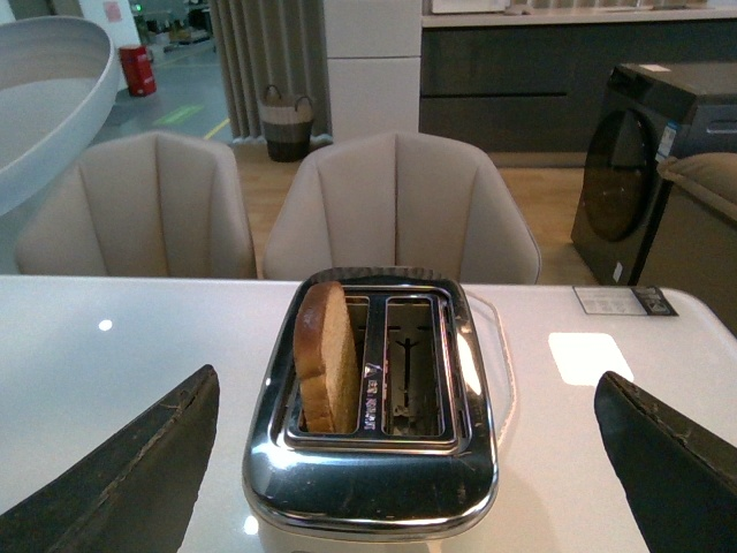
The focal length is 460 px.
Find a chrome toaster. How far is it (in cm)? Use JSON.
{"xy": [374, 485], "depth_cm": 25.2}
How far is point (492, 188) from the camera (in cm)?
84.8
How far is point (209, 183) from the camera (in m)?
0.915
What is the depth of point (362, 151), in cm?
87.7
